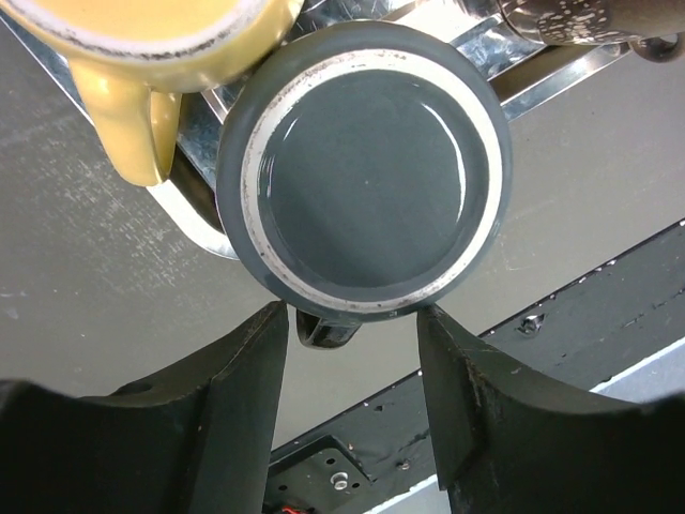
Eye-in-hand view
If the image is revealed gradually from the bottom up, which of the dark grey mug at 365,165 or the yellow mug at 134,53 appears first?
the dark grey mug

If a cloth were dragged sideways across the view toward the left, which would be the final one it met, the dark grey mug at 365,165 or the yellow mug at 134,53?
the yellow mug

Which horizontal direction in the camera image points from the yellow mug at 134,53 toward the dark grey mug at 365,165: left or right?
right

